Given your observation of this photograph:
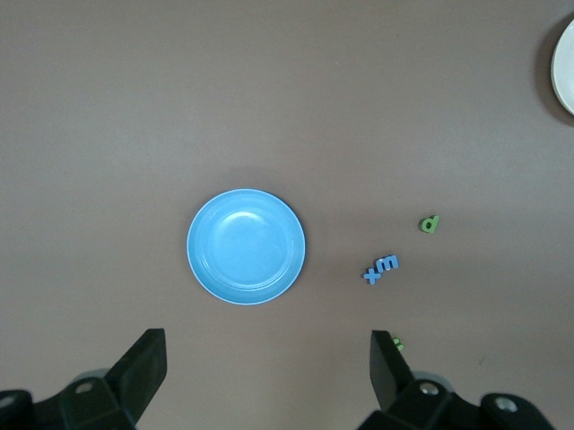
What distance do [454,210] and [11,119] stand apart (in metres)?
0.775

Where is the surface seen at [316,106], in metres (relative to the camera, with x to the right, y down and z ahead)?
(0.045, -0.191, 0.588)

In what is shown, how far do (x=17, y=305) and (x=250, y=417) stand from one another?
0.467m

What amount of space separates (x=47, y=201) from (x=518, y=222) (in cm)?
83.1

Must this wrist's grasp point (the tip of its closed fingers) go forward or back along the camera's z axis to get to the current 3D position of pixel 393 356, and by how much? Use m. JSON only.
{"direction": "back", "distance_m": 0.038}

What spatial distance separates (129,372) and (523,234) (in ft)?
2.274

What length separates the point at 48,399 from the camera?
0.104 metres

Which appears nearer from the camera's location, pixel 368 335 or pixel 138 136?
pixel 138 136

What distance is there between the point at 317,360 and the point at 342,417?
12.6 cm

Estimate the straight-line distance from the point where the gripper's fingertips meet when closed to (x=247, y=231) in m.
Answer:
0.446

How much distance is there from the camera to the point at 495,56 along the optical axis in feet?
1.925

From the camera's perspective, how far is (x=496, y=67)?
589 millimetres

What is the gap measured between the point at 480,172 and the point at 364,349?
38.0 cm

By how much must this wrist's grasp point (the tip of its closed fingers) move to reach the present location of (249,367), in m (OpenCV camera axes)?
(-0.063, 0.212, 0.471)

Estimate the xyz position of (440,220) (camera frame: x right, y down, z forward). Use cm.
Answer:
(26.8, 0.4, 61.5)

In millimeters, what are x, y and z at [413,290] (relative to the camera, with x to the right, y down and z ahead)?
(223, 131, 627)

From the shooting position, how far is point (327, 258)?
2.024 feet

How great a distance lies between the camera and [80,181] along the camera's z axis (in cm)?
59.2

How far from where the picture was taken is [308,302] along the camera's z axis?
2.050ft

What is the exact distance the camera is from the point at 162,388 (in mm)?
636

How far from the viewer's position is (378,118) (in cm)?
59.3

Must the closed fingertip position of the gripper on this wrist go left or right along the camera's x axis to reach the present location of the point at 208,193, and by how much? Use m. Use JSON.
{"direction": "left", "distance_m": 0.130}

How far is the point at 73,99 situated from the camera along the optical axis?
0.578 meters

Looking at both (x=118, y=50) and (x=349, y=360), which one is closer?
(x=118, y=50)
